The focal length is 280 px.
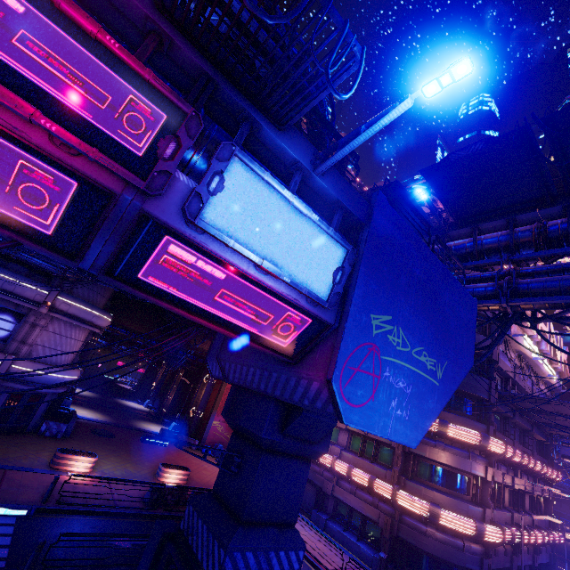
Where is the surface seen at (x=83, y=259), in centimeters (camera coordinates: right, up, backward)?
(-332, 42, -468)

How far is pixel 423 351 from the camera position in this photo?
8688mm

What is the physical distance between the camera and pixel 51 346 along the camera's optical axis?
1966 cm

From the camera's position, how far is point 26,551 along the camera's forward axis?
10242 mm

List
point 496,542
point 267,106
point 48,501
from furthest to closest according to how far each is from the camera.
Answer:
point 496,542, point 48,501, point 267,106

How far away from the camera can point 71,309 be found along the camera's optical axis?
64.8ft

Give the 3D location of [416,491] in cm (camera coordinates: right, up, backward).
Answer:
(815, -1280, -1769)

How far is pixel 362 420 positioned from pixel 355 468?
1779cm

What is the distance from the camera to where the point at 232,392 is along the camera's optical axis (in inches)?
413

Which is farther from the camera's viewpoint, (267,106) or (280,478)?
(280,478)

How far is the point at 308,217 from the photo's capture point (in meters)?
5.98

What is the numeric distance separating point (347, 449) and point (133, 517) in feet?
49.9

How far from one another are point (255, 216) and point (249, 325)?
2426mm

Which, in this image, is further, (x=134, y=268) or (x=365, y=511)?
(x=365, y=511)

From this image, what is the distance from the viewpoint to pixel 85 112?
3838 millimetres

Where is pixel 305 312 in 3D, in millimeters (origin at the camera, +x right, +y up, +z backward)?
(478, -620, -6504)

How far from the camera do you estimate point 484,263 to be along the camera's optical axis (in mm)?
13656

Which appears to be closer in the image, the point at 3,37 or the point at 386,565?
the point at 3,37

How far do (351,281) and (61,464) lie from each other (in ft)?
65.8

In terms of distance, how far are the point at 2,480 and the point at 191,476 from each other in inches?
481

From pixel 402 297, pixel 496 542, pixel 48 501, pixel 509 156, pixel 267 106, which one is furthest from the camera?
pixel 496 542

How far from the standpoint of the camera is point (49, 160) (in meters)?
3.93

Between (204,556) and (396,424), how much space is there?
6363mm
